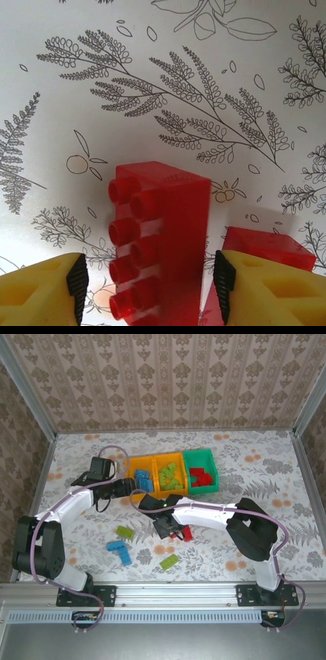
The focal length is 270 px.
(1) Give me the depth of the red brick seen at x=160, y=238.
Solution: 3.2 inches
(2) The table seen at x=31, y=102 and the point at x=210, y=230: which of them is farther from the lens?
Solution: the point at x=210, y=230
(3) depth check: the point at x=68, y=297 vs the point at x=9, y=158, which is farther
Solution: the point at x=9, y=158
(4) What's the camera depth reading for the point at x=187, y=263?
Solution: 3.5 inches
(5) What's the distance to the point at x=200, y=11 from the camera position?
Solution: 4.0 inches
(6) What's the depth to the point at x=111, y=140?
Solution: 4.1 inches
(7) Check: the point at x=37, y=302 nearer than 4 inches to camera?
Solution: yes
